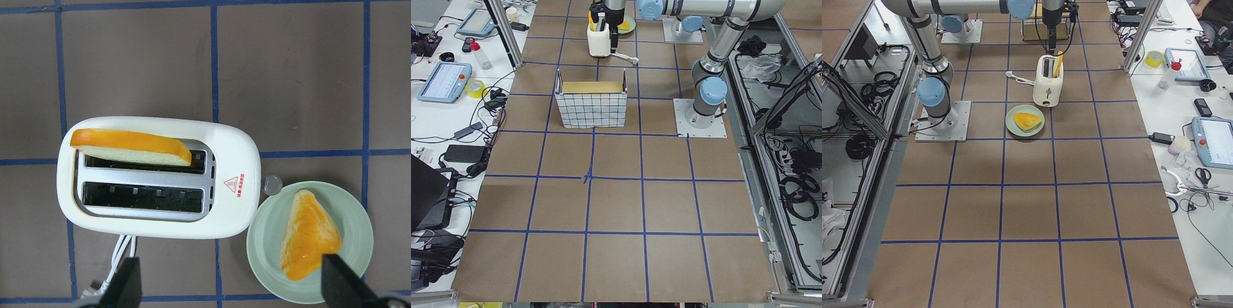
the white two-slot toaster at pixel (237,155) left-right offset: Right: 21 millimetres.
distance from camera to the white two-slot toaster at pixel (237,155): 318 millimetres.
